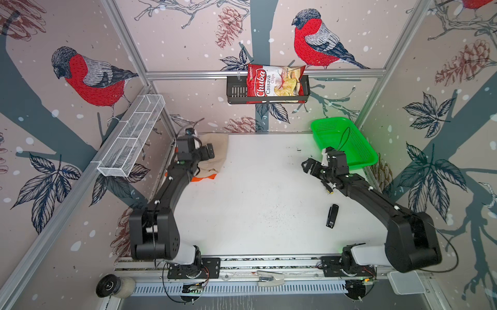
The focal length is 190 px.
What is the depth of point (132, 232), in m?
0.432
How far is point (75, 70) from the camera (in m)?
0.607
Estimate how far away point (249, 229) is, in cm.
85.2
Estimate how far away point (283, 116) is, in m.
1.196
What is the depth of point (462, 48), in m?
0.597
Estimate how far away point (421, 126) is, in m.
0.753
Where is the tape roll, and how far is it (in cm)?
(108, 285), 61.9 cm
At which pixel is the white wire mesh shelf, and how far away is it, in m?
(119, 160), 0.708 m
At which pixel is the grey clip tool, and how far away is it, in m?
(266, 278), 0.708 m
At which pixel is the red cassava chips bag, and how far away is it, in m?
(265, 84), 0.893 m
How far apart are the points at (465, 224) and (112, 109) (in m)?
1.333
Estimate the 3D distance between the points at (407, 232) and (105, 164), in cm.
91.3
